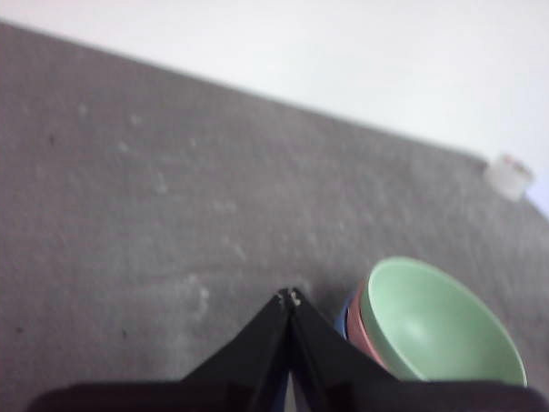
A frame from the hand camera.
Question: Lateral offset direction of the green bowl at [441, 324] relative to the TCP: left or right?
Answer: right

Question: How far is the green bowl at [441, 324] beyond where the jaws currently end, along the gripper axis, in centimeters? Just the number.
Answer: 23.7

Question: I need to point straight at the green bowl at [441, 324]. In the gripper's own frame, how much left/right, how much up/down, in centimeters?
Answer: right 15.3 and down 17.2

